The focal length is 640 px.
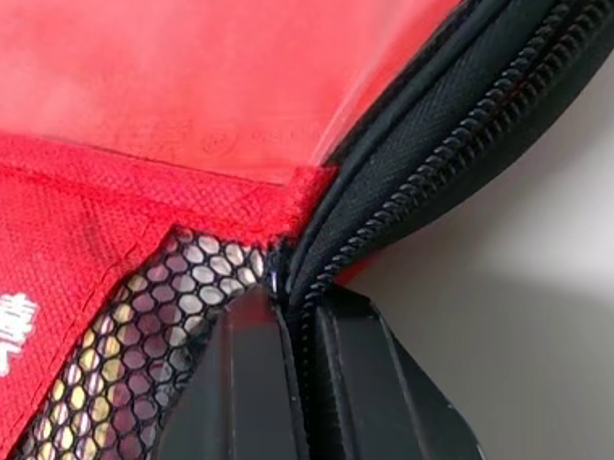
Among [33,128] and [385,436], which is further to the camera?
[33,128]

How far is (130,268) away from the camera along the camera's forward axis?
103 millimetres

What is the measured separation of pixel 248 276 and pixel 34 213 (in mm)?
57

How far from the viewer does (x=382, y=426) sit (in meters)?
0.065

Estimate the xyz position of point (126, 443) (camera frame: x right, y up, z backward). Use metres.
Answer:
(-0.029, -0.034, -0.098)

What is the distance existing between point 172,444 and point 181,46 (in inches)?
3.25

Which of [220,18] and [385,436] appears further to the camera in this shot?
[220,18]

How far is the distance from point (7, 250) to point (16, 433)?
0.037 meters

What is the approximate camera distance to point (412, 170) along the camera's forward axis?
7.9cm

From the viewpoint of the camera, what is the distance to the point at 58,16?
13.3cm

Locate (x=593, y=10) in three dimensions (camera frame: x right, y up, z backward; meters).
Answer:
(0.033, 0.025, -0.078)

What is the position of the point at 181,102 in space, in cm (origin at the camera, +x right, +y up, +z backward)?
(-2.5, 2.5, -12.4)

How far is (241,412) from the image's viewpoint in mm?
64

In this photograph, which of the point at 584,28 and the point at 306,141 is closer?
the point at 584,28

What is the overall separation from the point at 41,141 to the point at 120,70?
27mm

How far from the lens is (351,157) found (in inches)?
3.21

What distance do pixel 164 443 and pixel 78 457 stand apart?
49 millimetres

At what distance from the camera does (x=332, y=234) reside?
3.20 inches

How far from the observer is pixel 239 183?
3.91 inches

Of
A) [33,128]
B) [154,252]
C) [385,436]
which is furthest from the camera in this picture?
[33,128]

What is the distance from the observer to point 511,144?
0.275ft

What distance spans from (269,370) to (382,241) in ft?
0.079

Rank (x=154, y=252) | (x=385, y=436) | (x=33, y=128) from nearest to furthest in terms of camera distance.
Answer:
(x=385, y=436) < (x=154, y=252) < (x=33, y=128)
